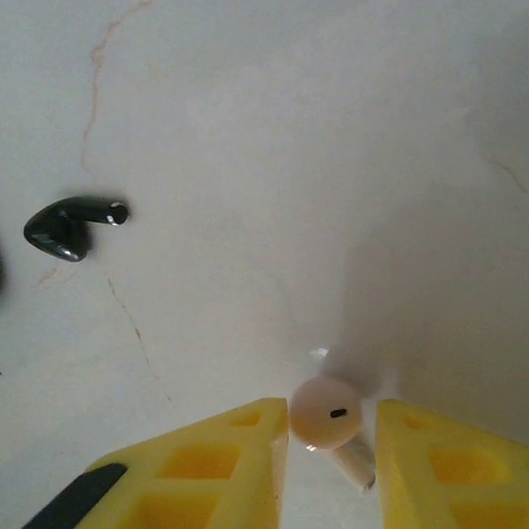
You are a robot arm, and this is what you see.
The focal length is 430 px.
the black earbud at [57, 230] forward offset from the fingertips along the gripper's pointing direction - 38 mm
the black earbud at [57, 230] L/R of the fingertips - Left
